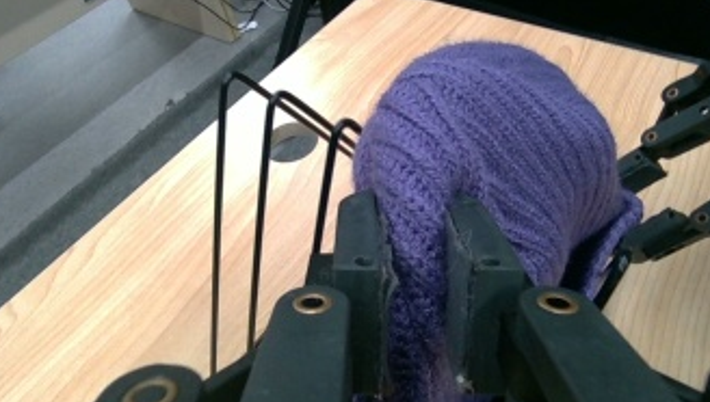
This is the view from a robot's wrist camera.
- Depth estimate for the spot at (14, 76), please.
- around 63.7 inches
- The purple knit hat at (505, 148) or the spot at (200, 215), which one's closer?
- the purple knit hat at (505, 148)
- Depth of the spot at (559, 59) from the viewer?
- around 17.2 inches
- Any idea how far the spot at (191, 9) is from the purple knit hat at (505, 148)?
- around 65.6 inches
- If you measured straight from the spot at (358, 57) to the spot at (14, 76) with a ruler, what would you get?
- around 65.5 inches
